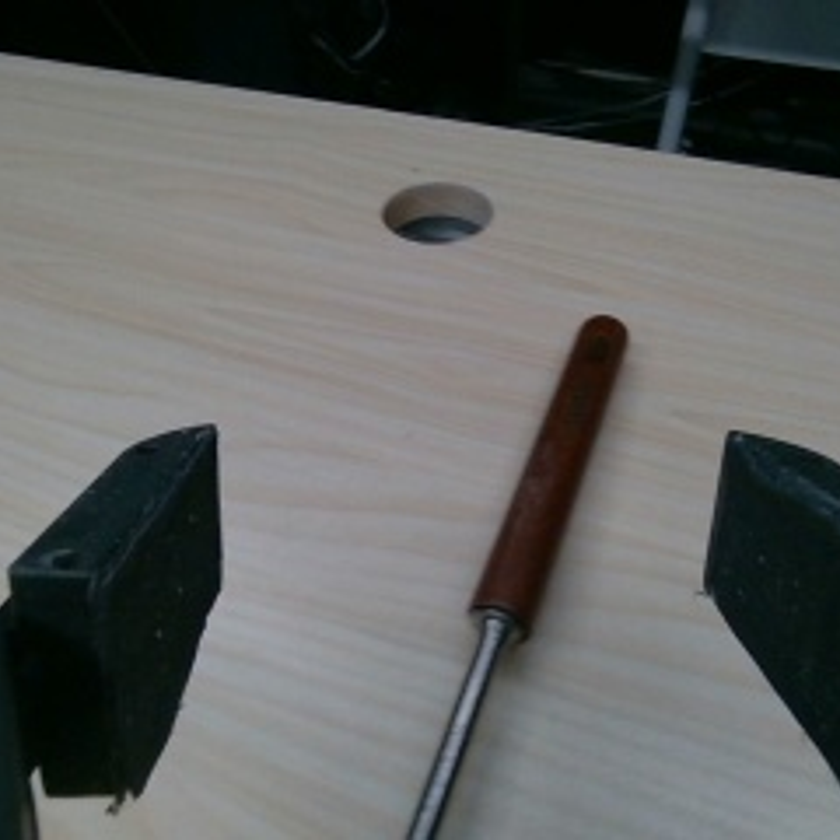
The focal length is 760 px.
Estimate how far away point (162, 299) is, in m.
0.309
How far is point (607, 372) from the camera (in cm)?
24.7
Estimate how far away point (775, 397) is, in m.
0.255
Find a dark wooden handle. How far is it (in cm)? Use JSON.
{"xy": [519, 568], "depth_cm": 19.4}
